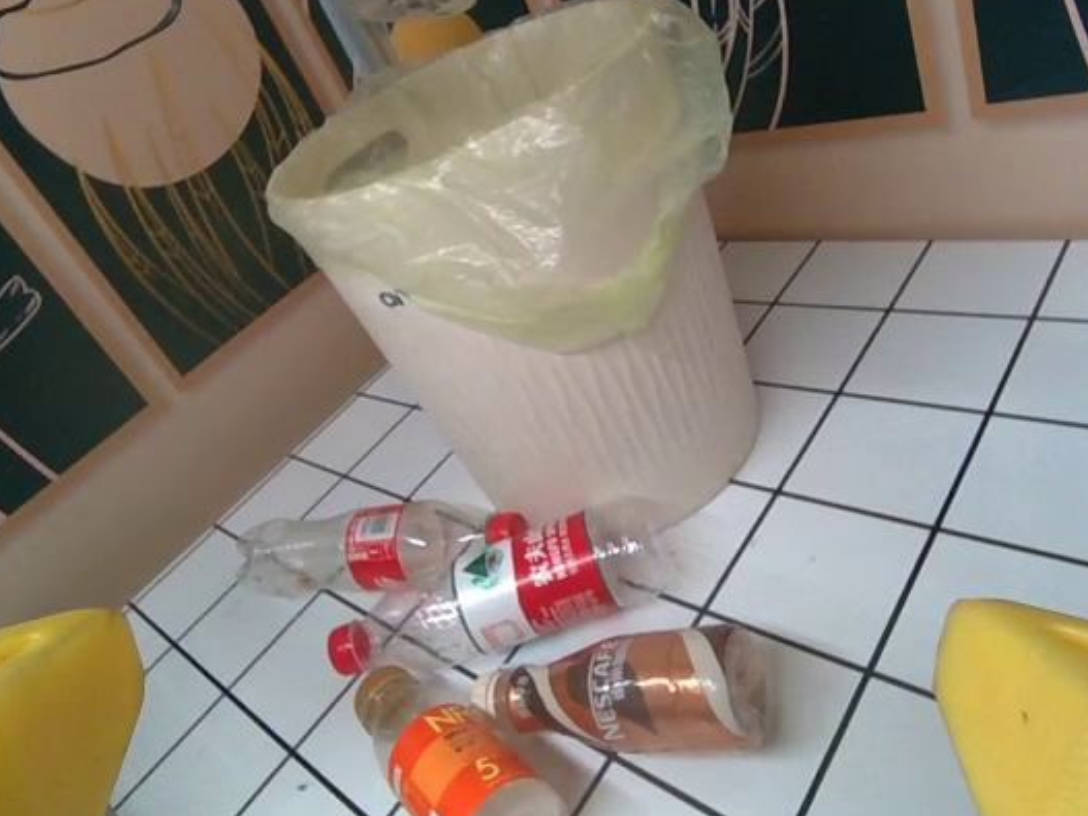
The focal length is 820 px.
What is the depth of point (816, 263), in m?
0.730
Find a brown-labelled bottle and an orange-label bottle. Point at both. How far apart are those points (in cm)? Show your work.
Brown-labelled bottle: pixel (653, 691), depth ≈ 39.1 cm
Orange-label bottle: pixel (446, 761), depth ≈ 40.1 cm
Gap across the image ≈ 10.8 cm
Depth gap = 40.1 - 39.1 = 1.0 cm
Distance = √(gap across the image² + depth gap²) = √(10.8² + 1.0²) = 10.8 cm
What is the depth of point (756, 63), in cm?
69.4
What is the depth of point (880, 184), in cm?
69.4
